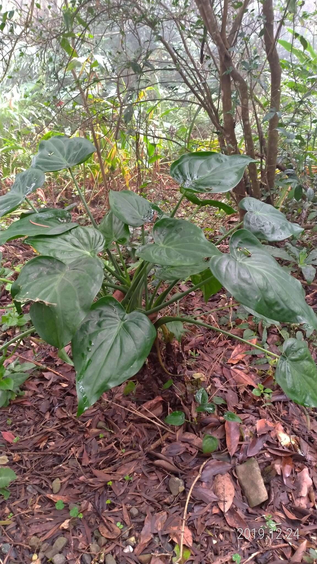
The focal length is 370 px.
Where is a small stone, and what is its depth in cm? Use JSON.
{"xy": [251, 482], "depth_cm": 98.3}
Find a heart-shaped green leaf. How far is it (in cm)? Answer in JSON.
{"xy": [109, 349], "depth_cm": 80.8}
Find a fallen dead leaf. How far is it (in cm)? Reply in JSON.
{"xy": [224, 491], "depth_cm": 97.4}
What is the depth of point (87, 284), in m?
0.765
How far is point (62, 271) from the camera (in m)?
0.807
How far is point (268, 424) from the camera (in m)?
1.133
